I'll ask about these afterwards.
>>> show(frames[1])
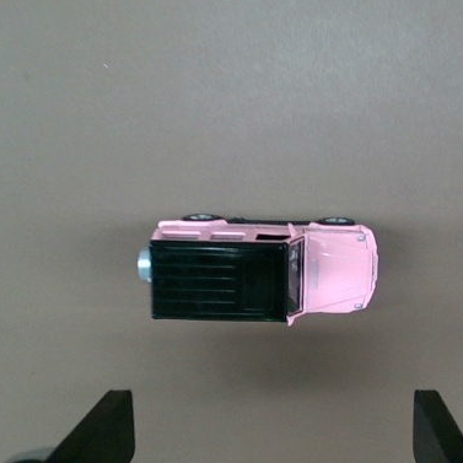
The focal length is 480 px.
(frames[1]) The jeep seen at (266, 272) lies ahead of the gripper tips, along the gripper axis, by 8.4 cm.
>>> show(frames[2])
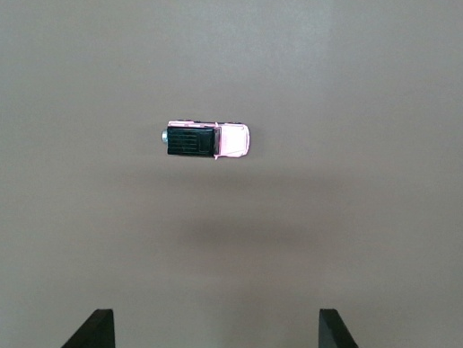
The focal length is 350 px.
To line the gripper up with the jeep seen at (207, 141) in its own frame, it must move 9.6 cm up.
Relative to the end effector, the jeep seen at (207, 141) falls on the left.
